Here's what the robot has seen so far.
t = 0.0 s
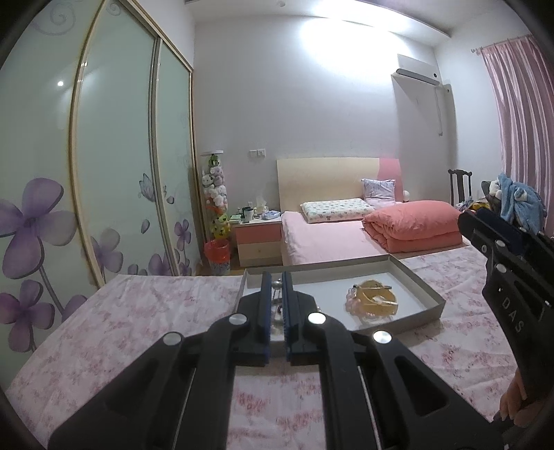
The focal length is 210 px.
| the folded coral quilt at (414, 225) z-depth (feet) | 3.6 |
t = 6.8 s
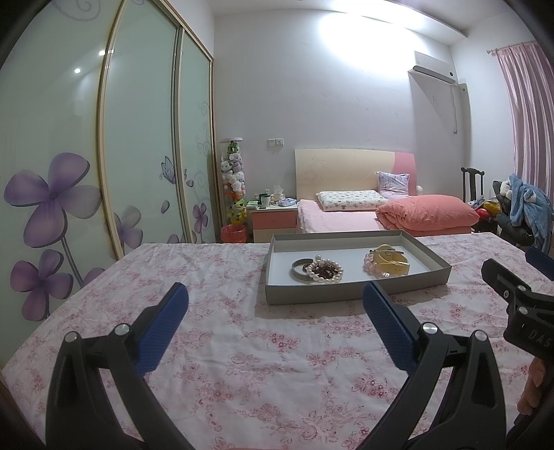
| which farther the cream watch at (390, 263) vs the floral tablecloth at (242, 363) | cream watch |
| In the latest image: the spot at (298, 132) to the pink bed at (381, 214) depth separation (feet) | 2.0 |
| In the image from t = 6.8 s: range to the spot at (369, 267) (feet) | 1.2 |
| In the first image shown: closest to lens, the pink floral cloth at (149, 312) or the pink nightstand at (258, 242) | pink floral cloth |
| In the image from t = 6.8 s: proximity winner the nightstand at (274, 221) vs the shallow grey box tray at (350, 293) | shallow grey box tray |
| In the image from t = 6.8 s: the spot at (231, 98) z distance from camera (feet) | 6.7 |
